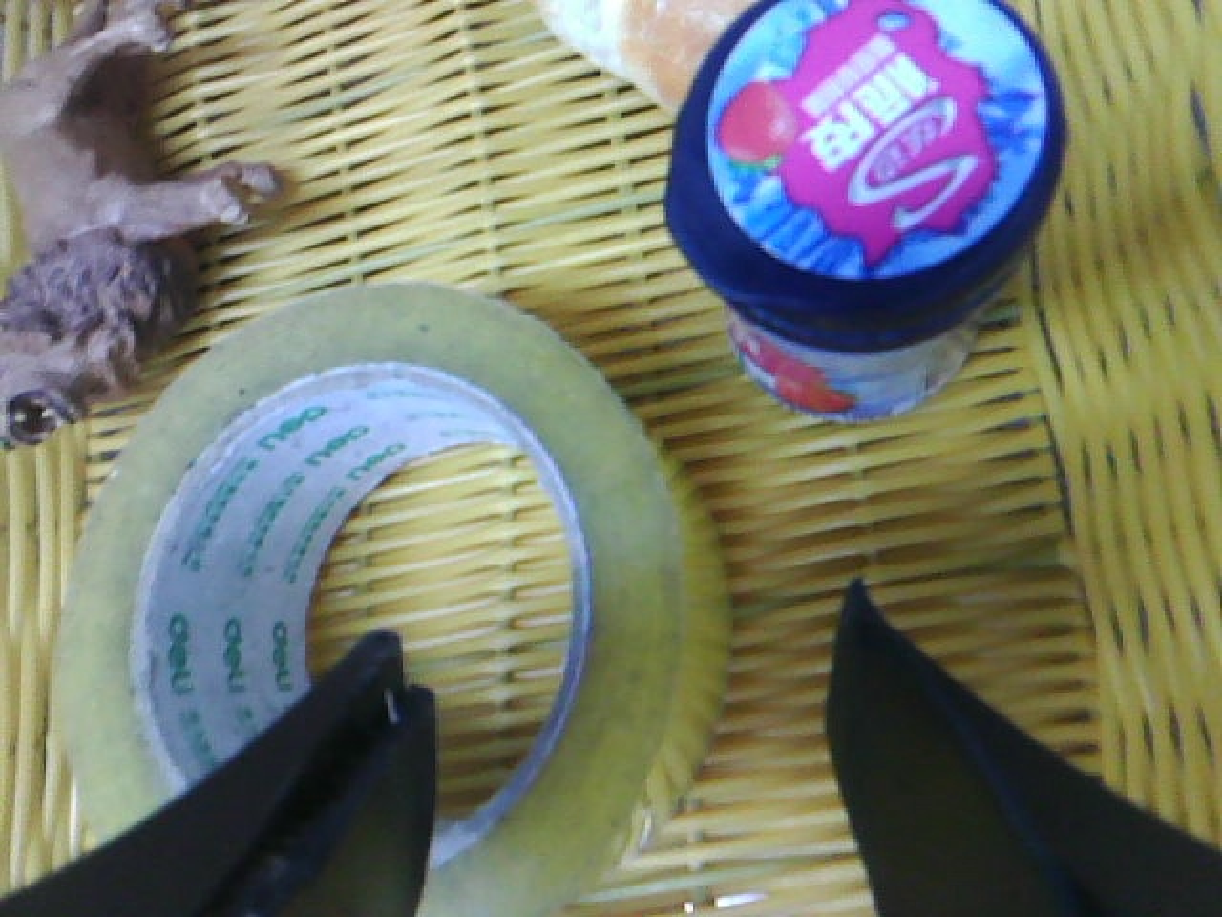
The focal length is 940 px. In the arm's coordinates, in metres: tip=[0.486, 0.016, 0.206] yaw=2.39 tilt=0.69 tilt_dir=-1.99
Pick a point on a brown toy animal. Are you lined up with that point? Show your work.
Brown toy animal: at (96, 251)
Where the gripper would land if it went straight down: (671, 696)
Offset right in the picture: about -0.125 m
Offset up in the picture: about 0.097 m
Picture right, in the arm's axes = (cos(yaw), sin(yaw)) = (cos(2.39), sin(2.39)) = (-0.731, 0.683)
Picture up, in the arm's axes = (-sin(yaw), cos(yaw)) = (-0.683, -0.731)
Move = offset right * picture right + offset up * picture up = -0.125 * (-0.731, 0.683) + 0.097 * (-0.683, -0.731) = (0.025, -0.156) m
New position = tip + move = (0.486, 0.016) + (0.025, -0.156) = (0.511, -0.140) m
Distance to move = sqrt(0.025^2 + (-0.156)^2) = 0.158 m
Lined up (within 0.02 m)? 0.158 >= 0.02, so no
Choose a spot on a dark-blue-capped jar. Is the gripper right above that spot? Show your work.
Dark-blue-capped jar: at (869, 172)
Where the gripper would land if it went straight down: (671, 696)
Offset right in the picture: about 0.035 m
Offset up in the picture: about 0.062 m
Picture right, in the arm's axes = (cos(yaw), sin(yaw)) = (cos(2.39), sin(2.39)) = (-0.731, 0.683)
Picture up, in the arm's axes = (-sin(yaw), cos(yaw)) = (-0.683, -0.731)
Move = offset right * picture right + offset up * picture up = 0.035 * (-0.731, 0.683) + 0.062 * (-0.683, -0.731) = (-0.068, -0.021) m
New position = tip + move = (0.486, 0.016) + (-0.068, -0.021) = (0.418, -0.005) m
Distance to move = sqrt((-0.068)^2 + (-0.021)^2) = 0.071 m
Lined up (within 0.02 m)? 0.071 >= 0.02, so no
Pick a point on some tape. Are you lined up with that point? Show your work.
Tape: at (384, 595)
Where the gripper would land if it went straight down: (671, 696)
Offset right in the picture: about -0.073 m
Offset up in the picture: about 0.024 m
Picture right, in the arm's axes = (cos(yaw), sin(yaw)) = (cos(2.39), sin(2.39)) = (-0.731, 0.683)
Picture up, in the arm's axes = (-sin(yaw), cos(yaw)) = (-0.683, -0.731)
Move = offset right * picture right + offset up * picture up = -0.073 * (-0.731, 0.683) + 0.024 * (-0.683, -0.731) = (0.037, -0.067) m
New position = tip + move = (0.486, 0.016) + (0.037, -0.067) = (0.523, -0.051) m
Distance to move = sqrt(0.037^2 + (-0.067)^2) = 0.077 m
Lined up (within 0.02 m)? 0.077 >= 0.02, so no
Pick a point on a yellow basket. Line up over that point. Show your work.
Yellow basket: at (1127, 480)
Where the gripper would land if it went straight down: (671, 696)
Offset right in the picture: about 0.073 m
Offset up in the picture: about 0.036 m
Picture right, in the arm's axes = (cos(yaw), sin(yaw)) = (cos(2.39), sin(2.39)) = (-0.731, 0.683)
Picture up, in the arm's axes = (-sin(yaw), cos(yaw)) = (-0.683, -0.731)
Move = offset right * picture right + offset up * picture up = 0.073 * (-0.731, 0.683) + 0.036 * (-0.683, -0.731) = (-0.078, 0.024) m
New position = tip + move = (0.486, 0.016) + (-0.078, 0.024) = (0.408, 0.040) m
Distance to move = sqrt((-0.078)^2 + 0.024^2) = 0.082 m
Lined up already (within 0.02 m)? 0.082 >= 0.02, so no
